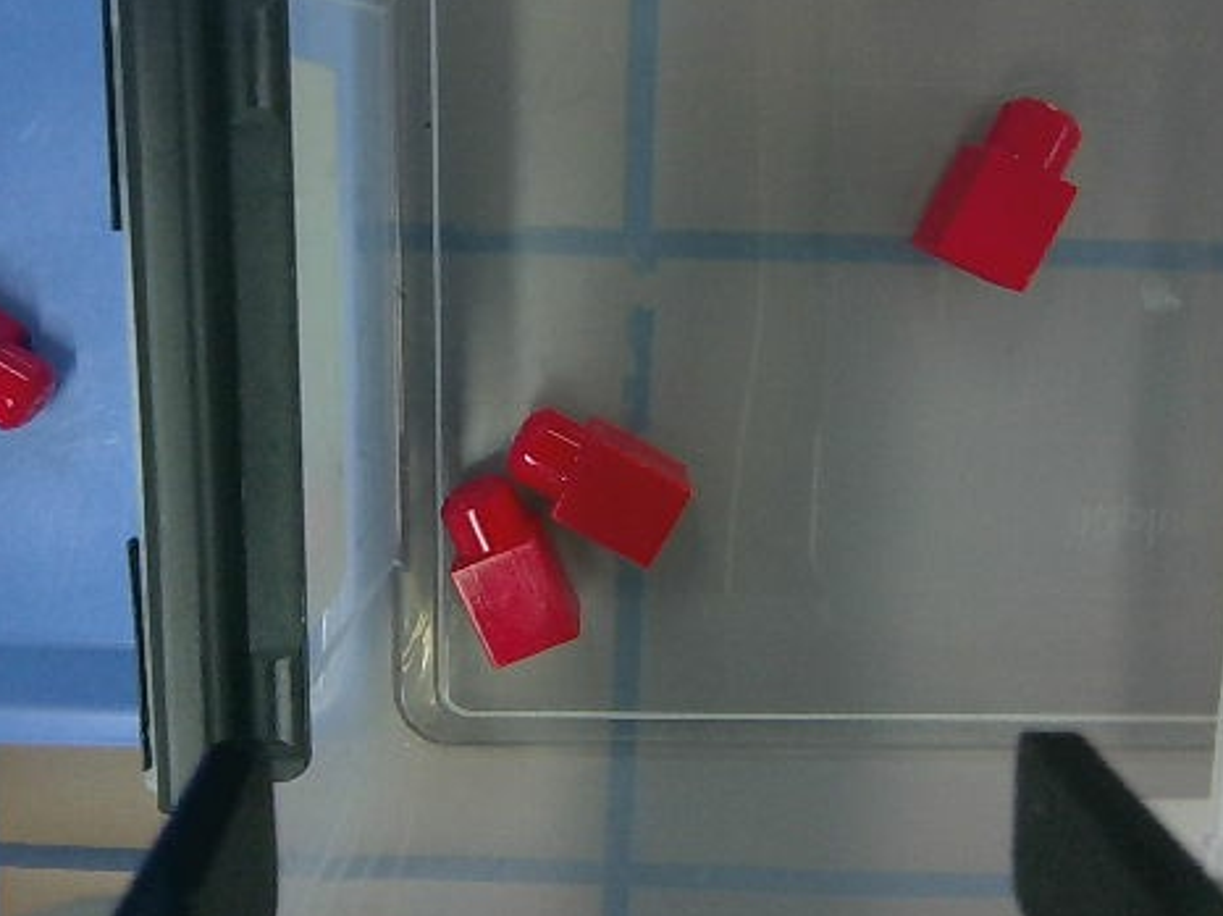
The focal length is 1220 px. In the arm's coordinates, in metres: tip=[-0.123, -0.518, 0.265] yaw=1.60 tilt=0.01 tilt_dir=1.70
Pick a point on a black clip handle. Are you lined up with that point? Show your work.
Black clip handle: pixel (213, 347)
Going straight down, the gripper lands at: (579, 417)
Error right in the image ~ -0.079 m
Error up in the image ~ 0.044 m
Image right, in the arm's axes = (cos(yaw), sin(yaw)) = (cos(1.60), sin(1.60)) = (-0.029, 1.000)
Image up, in the arm's axes = (-sin(yaw), cos(yaw)) = (-1.000, -0.029)
Move = error right * image right + error up * image up = -0.079 * (-0.029, 1.000) + 0.044 * (-1.000, -0.029) = (-0.042, -0.080) m
Target = tip + move = (-0.123, -0.518) + (-0.042, -0.080) = (-0.165, -0.598) m
Distance to move = sqrt((-0.042)**2 + (-0.080)**2) = 0.090 m
Lined up (within 0.02 m)? 0.090 >= 0.02, so no
